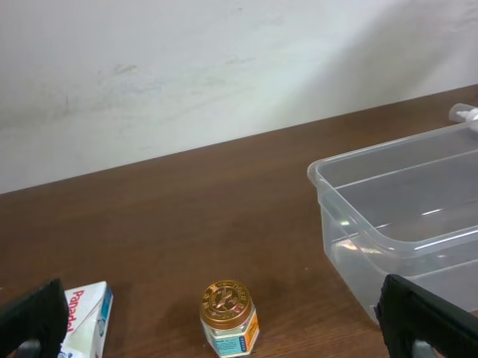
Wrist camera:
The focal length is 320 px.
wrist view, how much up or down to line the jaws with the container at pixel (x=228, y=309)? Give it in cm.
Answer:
11.7 cm down
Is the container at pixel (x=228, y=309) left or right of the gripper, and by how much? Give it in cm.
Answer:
0.2 cm to the right
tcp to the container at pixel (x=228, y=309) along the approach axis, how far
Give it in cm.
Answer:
9.9 cm
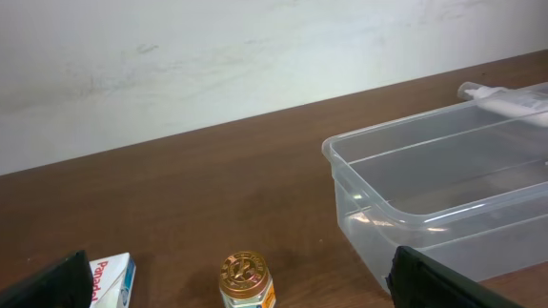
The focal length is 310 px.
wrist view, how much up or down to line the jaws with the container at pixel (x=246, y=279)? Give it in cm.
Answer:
11.7 cm down
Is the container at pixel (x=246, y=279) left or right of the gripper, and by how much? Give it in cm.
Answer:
0.2 cm to the right
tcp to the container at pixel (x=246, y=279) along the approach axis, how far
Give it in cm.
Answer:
9.9 cm
